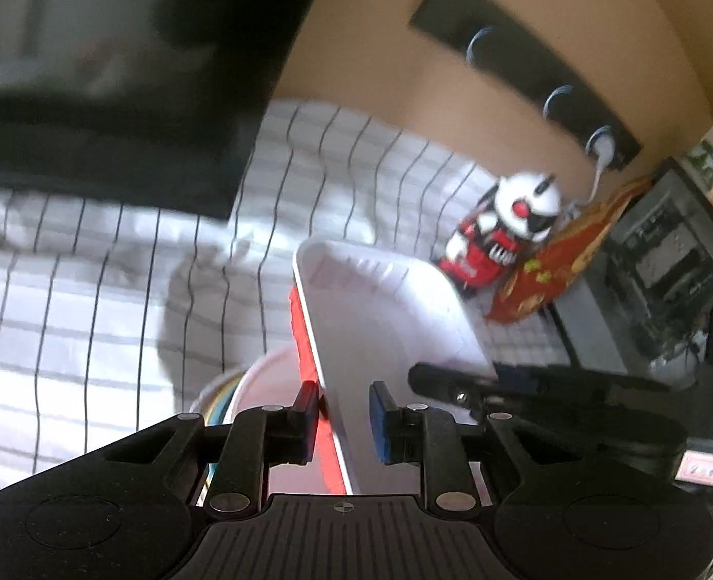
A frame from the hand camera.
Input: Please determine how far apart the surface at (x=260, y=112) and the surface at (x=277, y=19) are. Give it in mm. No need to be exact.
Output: ~79mm
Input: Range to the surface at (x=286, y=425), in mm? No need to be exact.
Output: ~95mm
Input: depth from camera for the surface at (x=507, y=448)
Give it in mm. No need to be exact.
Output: ~74mm
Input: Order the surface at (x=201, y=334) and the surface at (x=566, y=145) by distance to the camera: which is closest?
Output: the surface at (x=201, y=334)
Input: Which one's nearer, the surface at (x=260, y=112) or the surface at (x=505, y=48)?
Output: the surface at (x=260, y=112)
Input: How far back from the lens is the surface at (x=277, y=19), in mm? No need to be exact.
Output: ~222mm
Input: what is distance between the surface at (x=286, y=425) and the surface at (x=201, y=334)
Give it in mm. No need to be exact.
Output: ~286mm
